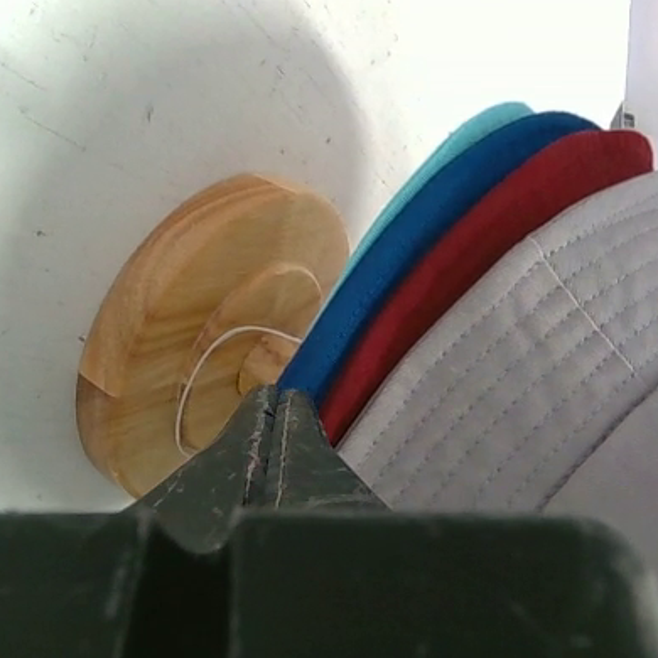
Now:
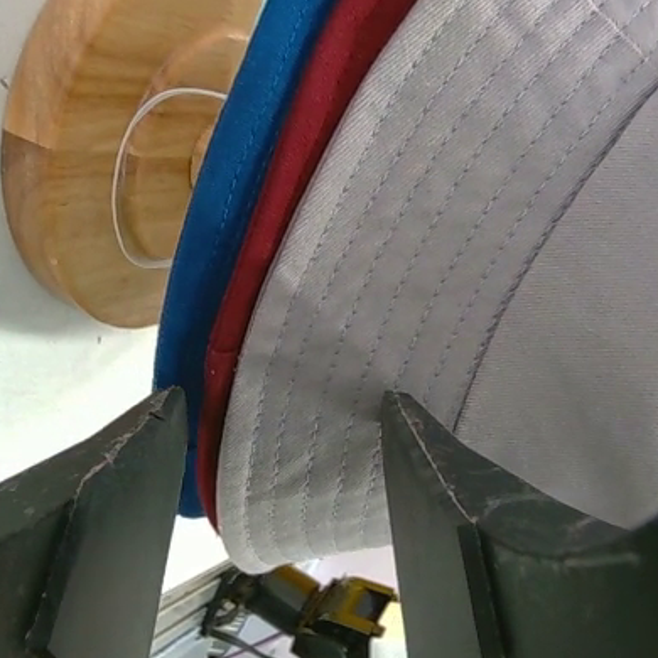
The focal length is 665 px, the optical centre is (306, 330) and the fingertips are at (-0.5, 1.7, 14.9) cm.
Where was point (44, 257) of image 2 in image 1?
[108, 469]
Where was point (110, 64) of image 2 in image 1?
[169, 324]
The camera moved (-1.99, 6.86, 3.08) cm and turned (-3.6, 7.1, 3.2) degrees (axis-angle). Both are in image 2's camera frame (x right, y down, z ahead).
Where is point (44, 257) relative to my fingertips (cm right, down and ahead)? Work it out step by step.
In image 1: (108, 469)
Lens distortion: small
With the camera's turn undone = (108, 469) rotated by (3.6, -7.1, -3.2) degrees = (25, 445)
Disparity in y = 445 - 257 = 188 px
Pixels from centre = 445 - 330 = 115 px
Depth = (focal length * move down - pixels from centre * move ahead) / disparity = (665 * 6.86 - 115 * 3.08) / 188 = (4561.9 - 354.2) / 188 = 4207.7 / 188 = 22.4 cm
Right of the camera = (x - centre x) * depth / focal length = (44 - 306) * 22.4 / 665 = -8.8 cm
Down from the camera = (y - centre y) * depth / focal length = (257 - 330) * 22.4 / 665 = -2.5 cm
From the fingertips = (right, down, depth) - fingertips = (-8.8, -2.5, 22.4) - (-0.5, 1.7, 14.9) = (-8.3, -4.2, 7.5) cm
If I closed now, would that point be between the fingertips? no
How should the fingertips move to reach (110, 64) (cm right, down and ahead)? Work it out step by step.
In image 1: (169, 324)
Lens distortion: small
With the camera's turn undone = (169, 324) rotated by (3.6, -7.1, -3.2) degrees = (79, 291)
Disparity in y = 291 - 64 = 227 px
Pixels from centre = 291 - 330 = -39 px
Depth = (focal length * move down - pixels from centre * move ahead) / disparity = (665 * 6.86 - (-39) * 3.08) / 227 = (4561.9 - (-120.12)) / 227 = 4682.02 / 227 = 20.6 cm
Right of the camera = (x - centre x) * depth / focal length = (110 - 306) * 20.6 / 665 = -6.1 cm
Down from the camera = (y - centre y) * depth / focal length = (64 - 330) * 20.6 / 665 = -8.2 cm
From the fingertips = (right, down, depth) - fingertips = (-6.1, -8.2, 20.6) - (-0.5, 1.7, 14.9) = (-5.6, -9.9, 5.7) cm
If I closed now, would that point be between the fingertips? no
